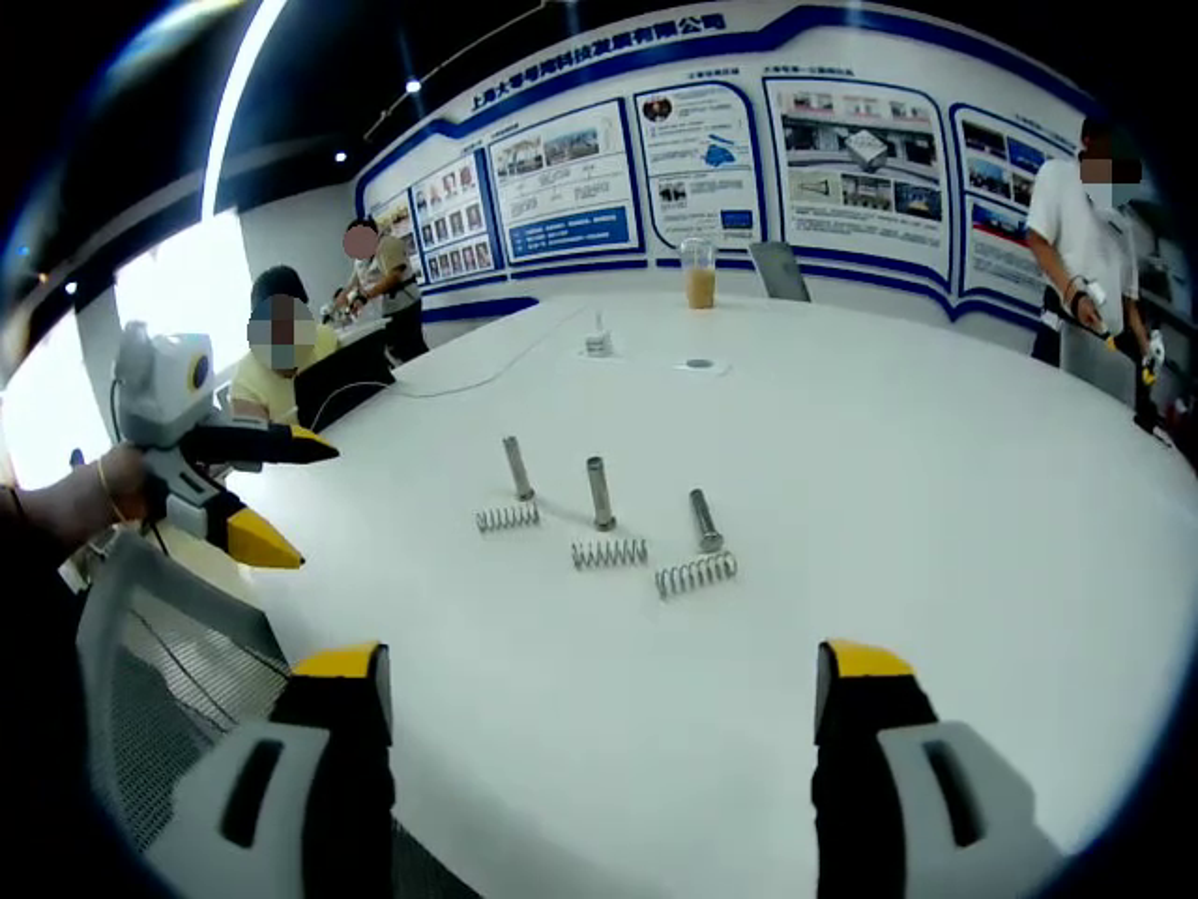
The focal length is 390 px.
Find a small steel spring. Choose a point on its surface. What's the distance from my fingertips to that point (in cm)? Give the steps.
Where the fingertips would meet: pixel (617, 643), depth ~ 12.5 cm
Small steel spring: pixel (717, 566), depth ~ 24.0 cm
Ahead = object depth - fingertip depth = 24.0 - 12.5 = 11.5 cm
Right of the fingertips ~ 6.8 cm
Down from the fingertips ~ 0.5 cm
Straight-line distance = sqrt(ahead**2 + right**2 + down**2) = sqrt(11.5**2 + 6.8**2 + 0.5**2) = 13.4 cm
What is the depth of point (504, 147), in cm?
213.7
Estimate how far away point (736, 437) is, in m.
0.381
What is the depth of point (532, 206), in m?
2.367
